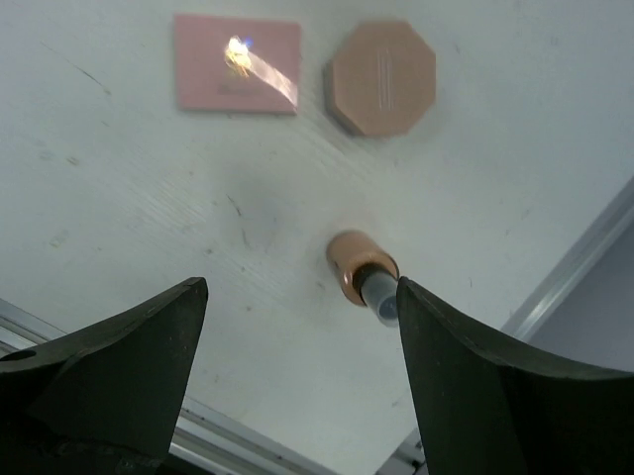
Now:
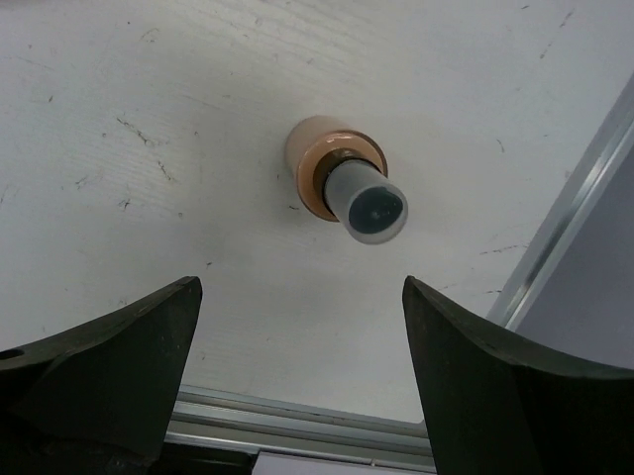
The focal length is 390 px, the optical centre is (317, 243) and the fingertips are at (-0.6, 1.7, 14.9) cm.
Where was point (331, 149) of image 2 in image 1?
[370, 261]
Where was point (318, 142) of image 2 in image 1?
[362, 254]
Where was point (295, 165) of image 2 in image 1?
[341, 263]
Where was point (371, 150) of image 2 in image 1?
[393, 267]
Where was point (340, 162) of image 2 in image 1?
[374, 271]
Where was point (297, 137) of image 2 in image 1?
[343, 243]
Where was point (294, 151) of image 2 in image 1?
[340, 252]
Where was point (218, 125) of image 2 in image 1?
[290, 217]
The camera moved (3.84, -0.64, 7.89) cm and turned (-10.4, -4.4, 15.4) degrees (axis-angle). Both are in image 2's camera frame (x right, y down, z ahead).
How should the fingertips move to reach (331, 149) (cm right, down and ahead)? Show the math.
In image 1: (370, 261)
Lens distortion: small
Corrected for the turn = (370, 261) rotated by (10.4, 4.4, -15.4) degrees = (395, 171)
Parallax in x = 395 - 331 = 64 px
Pixels from centre = 395 - 317 = 78 px
Depth = (focal length × move right - pixels from centre × move ahead) / parallax = (390 × 3.84 - 78 × 7.89) / 64 = (1497.6 - 615.42) / 64 = 882.18 / 64 = 13.8 cm
Right of the camera = (x - centre x) × depth / focal length = (331 - 317) × 13.8 / 390 = 0.5 cm
Down from the camera = (y - centre y) × depth / focal length = (149 - 243) × 13.8 / 390 = -3.3 cm
Offset = (right, down, depth) - fingertips = (0.5, -3.3, 13.8) - (-0.6, 1.7, 14.9) = (1.1, -5.0, -1.1) cm
Between the fingers? no
